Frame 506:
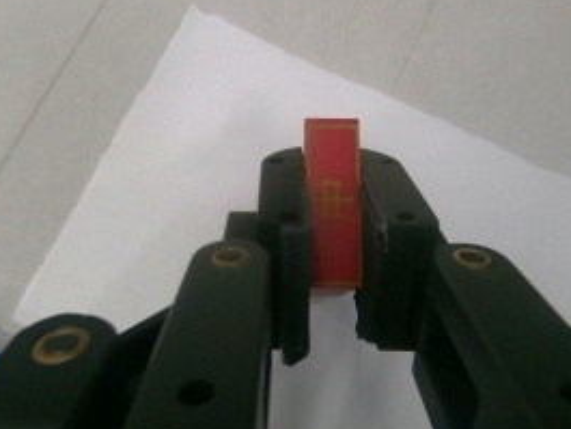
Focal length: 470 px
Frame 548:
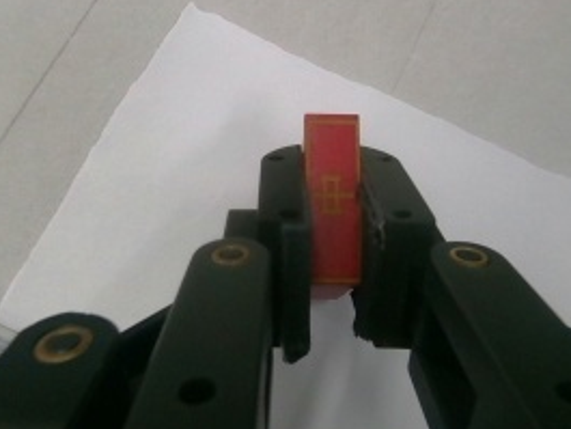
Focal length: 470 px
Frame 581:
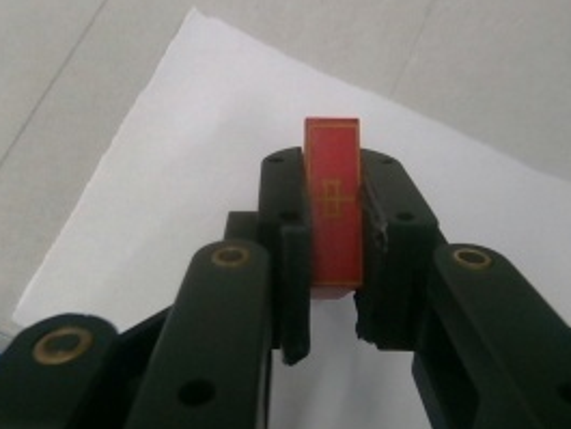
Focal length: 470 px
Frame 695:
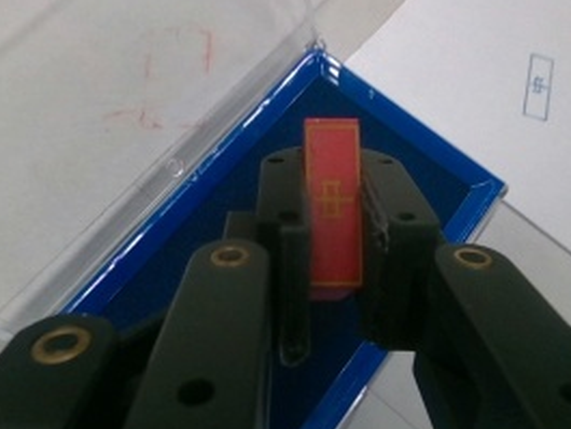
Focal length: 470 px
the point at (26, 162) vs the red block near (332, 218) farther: The point at (26, 162).
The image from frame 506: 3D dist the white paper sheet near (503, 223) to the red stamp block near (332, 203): 6.0 cm.
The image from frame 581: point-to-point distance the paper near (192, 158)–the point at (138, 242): 2.8 cm.
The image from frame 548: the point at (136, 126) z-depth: 13.1 cm.
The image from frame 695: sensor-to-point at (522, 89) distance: 18.7 cm.
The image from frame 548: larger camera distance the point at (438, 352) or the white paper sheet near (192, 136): The white paper sheet near (192, 136).
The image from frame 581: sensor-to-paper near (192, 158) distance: 13.4 cm.
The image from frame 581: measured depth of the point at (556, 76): 14.9 cm.
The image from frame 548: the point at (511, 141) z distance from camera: 13.8 cm.
